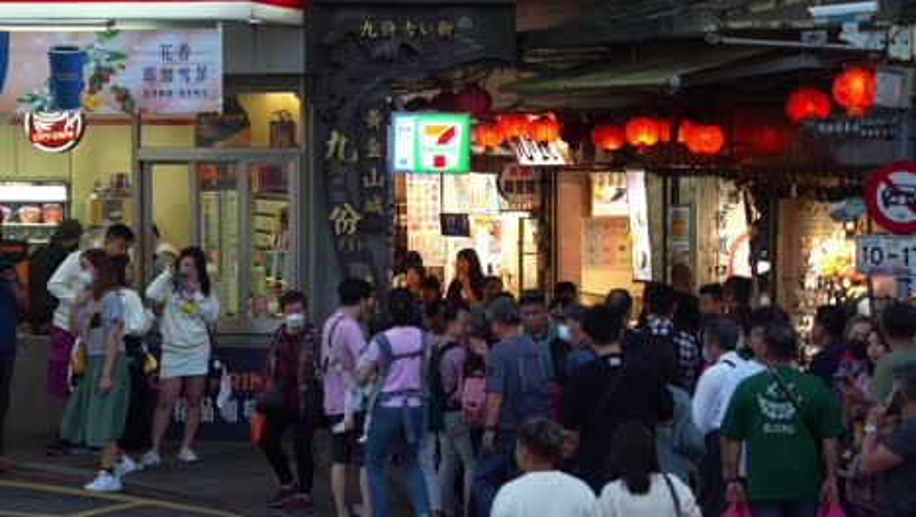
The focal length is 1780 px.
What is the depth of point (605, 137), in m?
18.641
